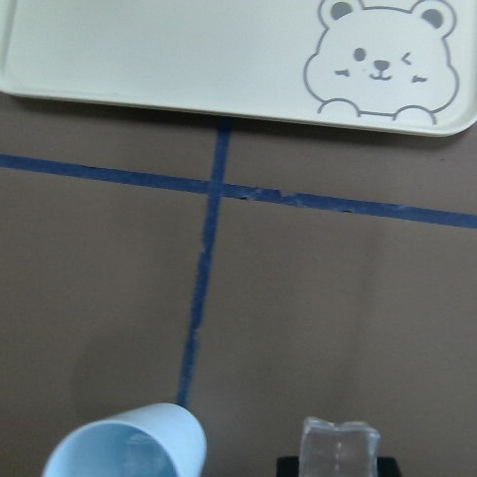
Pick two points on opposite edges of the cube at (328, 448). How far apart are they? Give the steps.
Real span ≈ 2.6 cm
Edges: (300, 446), (376, 453)
Apparent span = √((376 - 300)² + (453 - 446)²) = 76 px
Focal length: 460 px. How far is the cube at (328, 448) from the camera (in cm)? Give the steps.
Depth = focal length · real span / apparent span = 460 · 2.6 / 76 = 15.7 cm
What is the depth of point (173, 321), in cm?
32.9
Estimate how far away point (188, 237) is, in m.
0.335
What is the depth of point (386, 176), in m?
0.332
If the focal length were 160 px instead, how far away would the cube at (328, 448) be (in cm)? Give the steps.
Depth = focal length · real span / apparent span = 160 · 2.6 / 76 = 5.5 cm
